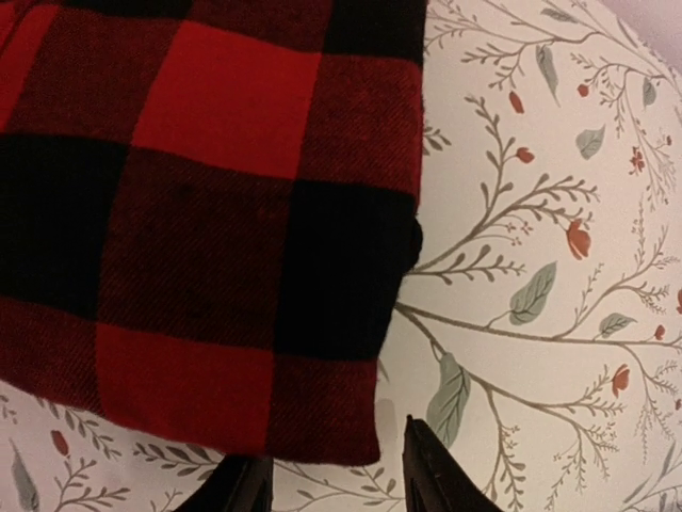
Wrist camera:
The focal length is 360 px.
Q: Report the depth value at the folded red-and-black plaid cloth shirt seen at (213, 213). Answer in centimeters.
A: ~7.3 cm
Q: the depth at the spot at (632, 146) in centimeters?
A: ~14.3 cm
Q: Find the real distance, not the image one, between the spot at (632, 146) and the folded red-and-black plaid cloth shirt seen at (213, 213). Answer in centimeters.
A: ~20.1 cm
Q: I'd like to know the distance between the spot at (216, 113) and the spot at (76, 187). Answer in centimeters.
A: ~3.6 cm
